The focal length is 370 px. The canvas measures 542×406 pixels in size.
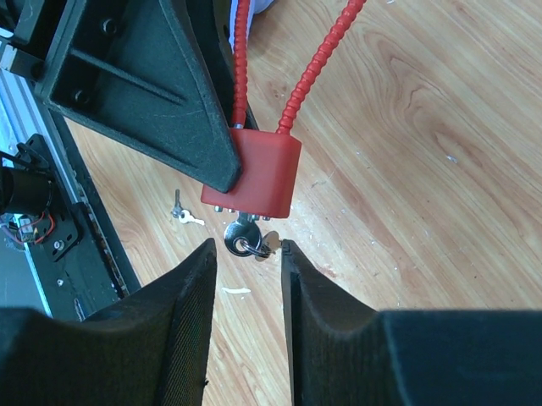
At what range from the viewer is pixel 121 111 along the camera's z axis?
144mm

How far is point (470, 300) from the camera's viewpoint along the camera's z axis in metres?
0.29

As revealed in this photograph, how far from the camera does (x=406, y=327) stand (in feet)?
0.11

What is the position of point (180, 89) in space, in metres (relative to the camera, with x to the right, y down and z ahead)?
(-0.034, -0.043, 0.135)

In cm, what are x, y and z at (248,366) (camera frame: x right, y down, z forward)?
(-2.3, 16.7, 37.0)

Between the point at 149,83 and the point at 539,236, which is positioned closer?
the point at 149,83

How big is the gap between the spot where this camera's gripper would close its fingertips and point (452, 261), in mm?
223

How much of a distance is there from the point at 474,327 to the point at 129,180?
1.577 ft

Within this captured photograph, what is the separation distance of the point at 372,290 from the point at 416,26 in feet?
0.81

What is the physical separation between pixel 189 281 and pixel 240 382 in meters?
0.32

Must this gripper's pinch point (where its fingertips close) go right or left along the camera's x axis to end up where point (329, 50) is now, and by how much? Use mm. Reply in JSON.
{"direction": "right", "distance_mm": 29}

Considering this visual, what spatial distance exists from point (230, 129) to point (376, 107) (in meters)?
0.25

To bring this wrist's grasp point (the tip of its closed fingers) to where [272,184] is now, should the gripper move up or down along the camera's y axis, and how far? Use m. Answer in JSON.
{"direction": "up", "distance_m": 0.025}

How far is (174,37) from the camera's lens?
132 mm

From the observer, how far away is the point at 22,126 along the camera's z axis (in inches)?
22.96

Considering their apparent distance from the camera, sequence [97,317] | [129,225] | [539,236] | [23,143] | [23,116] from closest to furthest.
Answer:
1. [97,317]
2. [539,236]
3. [129,225]
4. [23,143]
5. [23,116]

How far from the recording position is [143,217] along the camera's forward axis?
0.45 metres

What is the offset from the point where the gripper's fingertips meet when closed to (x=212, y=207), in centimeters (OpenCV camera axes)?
(-5.8, -1.3, 26.1)

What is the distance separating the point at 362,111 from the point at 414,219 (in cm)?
11.3

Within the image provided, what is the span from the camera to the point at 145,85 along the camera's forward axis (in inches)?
5.34

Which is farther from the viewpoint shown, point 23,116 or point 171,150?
point 23,116

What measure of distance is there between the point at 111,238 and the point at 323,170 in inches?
11.81

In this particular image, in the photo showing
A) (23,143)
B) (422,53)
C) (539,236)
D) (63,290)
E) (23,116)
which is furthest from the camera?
(23,116)

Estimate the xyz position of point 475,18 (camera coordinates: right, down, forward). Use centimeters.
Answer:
(17.8, -16.1, 31.6)

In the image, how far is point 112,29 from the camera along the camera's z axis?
14.1 cm

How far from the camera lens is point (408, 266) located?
31.7cm
